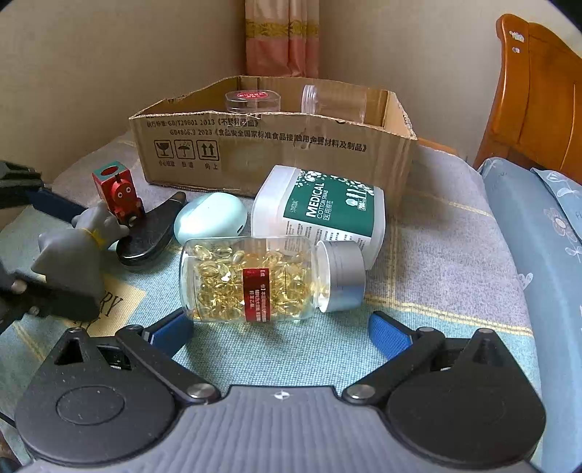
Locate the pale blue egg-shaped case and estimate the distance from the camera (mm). (210,222), 185 millimeters
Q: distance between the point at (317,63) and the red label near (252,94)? 639 millimeters
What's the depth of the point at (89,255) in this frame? 145 millimeters
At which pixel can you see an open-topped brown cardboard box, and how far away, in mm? (276,146), 204 millimeters
